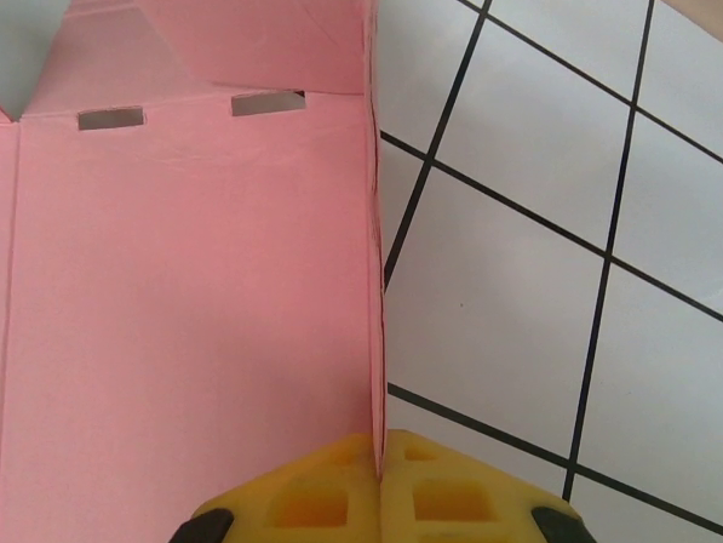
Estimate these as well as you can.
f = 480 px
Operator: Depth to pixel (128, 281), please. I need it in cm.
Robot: About 12 cm
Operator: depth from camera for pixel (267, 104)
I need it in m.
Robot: About 0.13 m
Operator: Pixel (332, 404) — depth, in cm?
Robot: About 11 cm
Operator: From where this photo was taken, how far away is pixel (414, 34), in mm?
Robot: About 232 mm
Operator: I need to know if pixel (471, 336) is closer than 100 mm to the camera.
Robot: No
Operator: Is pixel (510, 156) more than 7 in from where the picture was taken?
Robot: Yes
